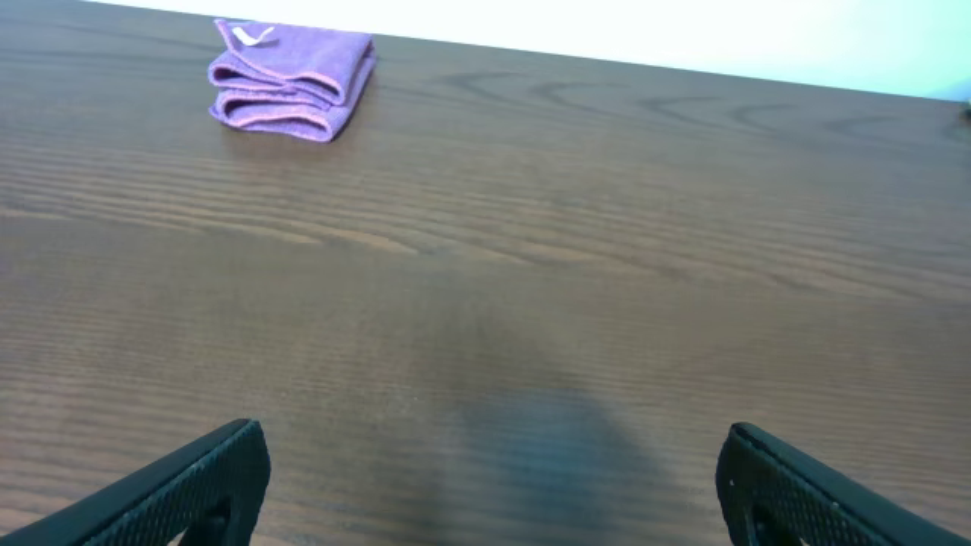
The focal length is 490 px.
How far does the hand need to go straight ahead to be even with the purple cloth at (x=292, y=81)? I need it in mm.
Only counting the approach direction, the purple cloth at (x=292, y=81) is forward of the fingertip plane by 334mm.
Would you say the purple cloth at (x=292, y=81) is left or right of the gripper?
Relative to the gripper, the purple cloth at (x=292, y=81) is on the left.
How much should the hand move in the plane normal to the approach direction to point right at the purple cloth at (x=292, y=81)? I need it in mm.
The alignment correction needed for the purple cloth at (x=292, y=81) in the tool frame is 153mm left and 40mm up.
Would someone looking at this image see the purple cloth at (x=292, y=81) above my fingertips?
Yes.
